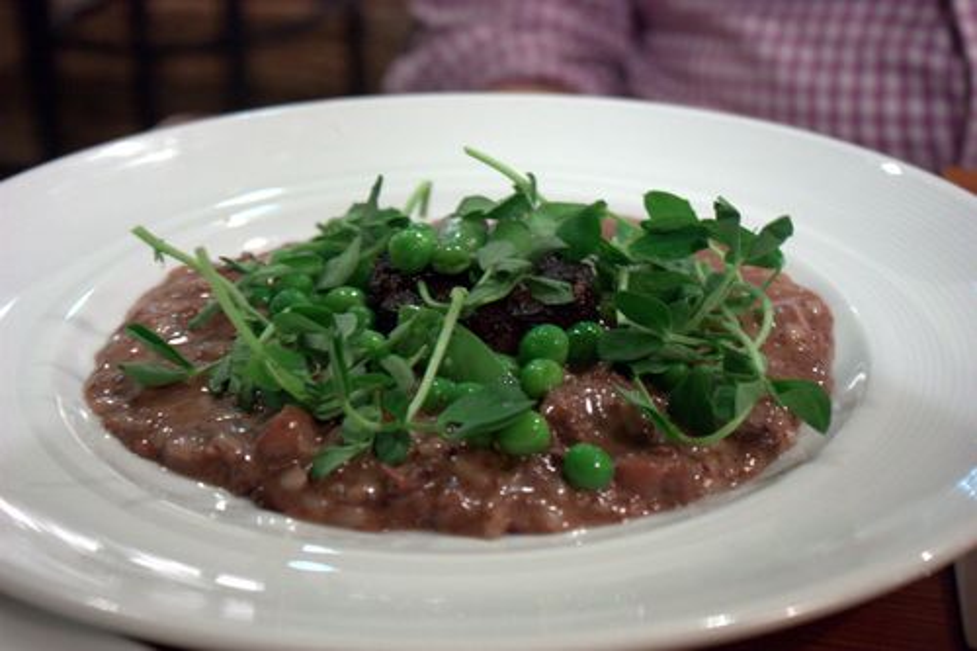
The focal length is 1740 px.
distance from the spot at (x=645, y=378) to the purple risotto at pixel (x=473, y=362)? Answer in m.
Around 0.034 m, point to point.
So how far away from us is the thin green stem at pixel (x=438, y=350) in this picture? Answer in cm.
Roughly 32.9 cm from the viewpoint.
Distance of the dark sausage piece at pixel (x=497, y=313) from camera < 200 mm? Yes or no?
No
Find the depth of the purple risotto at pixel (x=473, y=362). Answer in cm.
33.5 cm.
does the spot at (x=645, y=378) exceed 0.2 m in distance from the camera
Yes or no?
Yes
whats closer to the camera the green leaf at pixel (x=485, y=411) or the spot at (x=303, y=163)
The green leaf at pixel (x=485, y=411), by the look of it.
